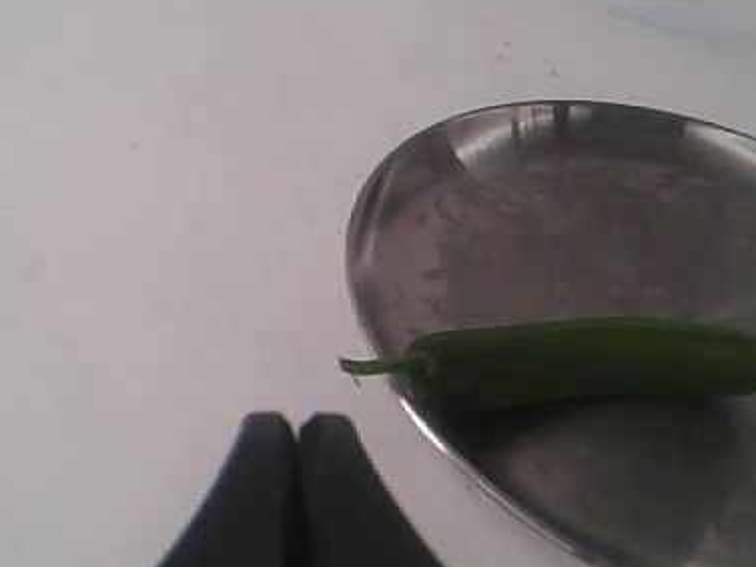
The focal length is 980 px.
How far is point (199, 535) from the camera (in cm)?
8.7
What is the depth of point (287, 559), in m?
0.09
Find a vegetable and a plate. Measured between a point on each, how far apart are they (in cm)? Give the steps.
Vegetable: at (588, 359), depth ~ 30.2 cm
Plate: at (588, 189), depth ~ 41.6 cm
Difference across the image ~ 6.6 cm
Depth difference = 41.6 - 30.2 = 11.4 cm
Distance = sqrt(difference across the image**2 + depth difference**2) = sqrt(6.6**2 + 11.4**2) = 13.2 cm
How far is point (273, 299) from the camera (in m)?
0.33
